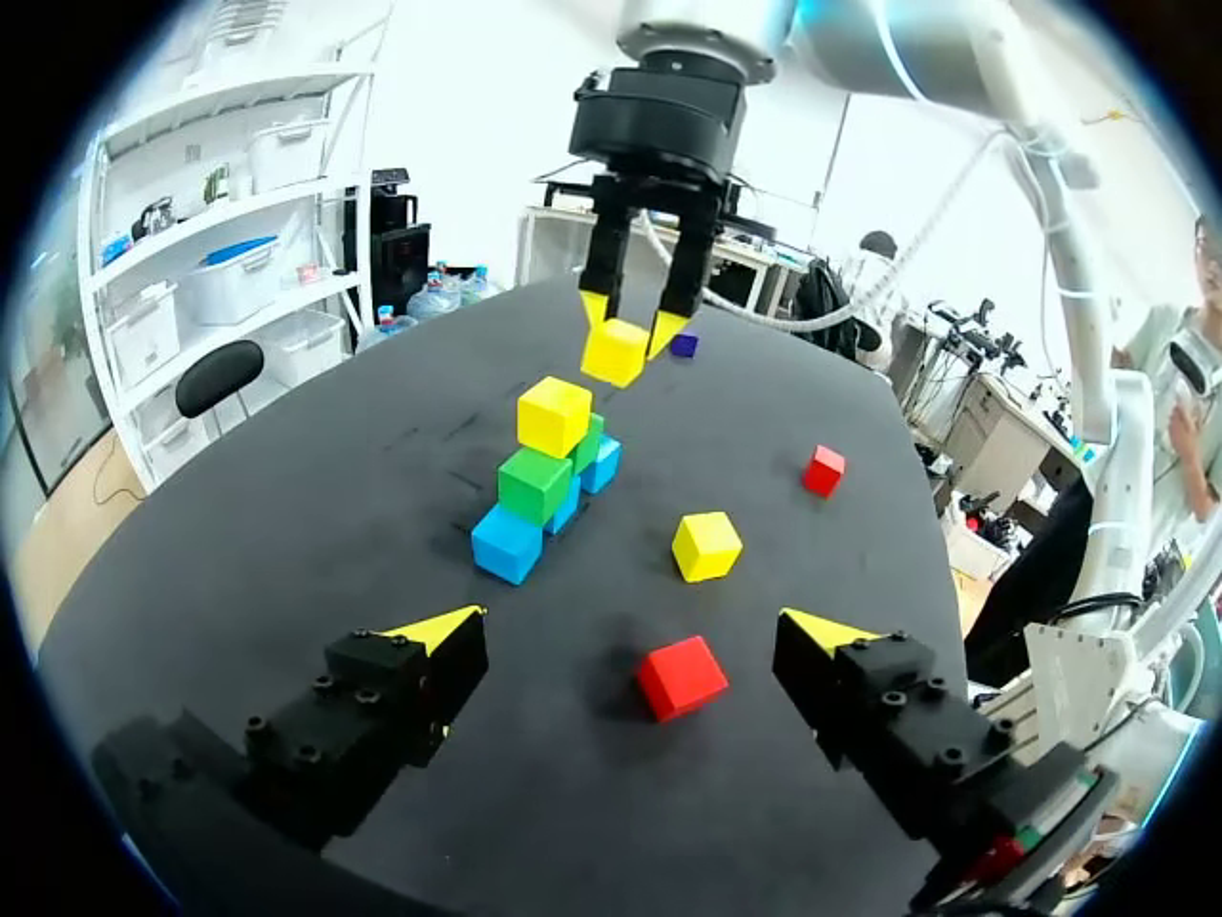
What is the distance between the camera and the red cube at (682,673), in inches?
About 6.6 in

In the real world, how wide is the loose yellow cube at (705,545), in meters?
About 0.043 m

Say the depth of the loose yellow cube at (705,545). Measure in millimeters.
About 232 mm

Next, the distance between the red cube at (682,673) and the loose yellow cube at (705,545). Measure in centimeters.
About 8.3 cm

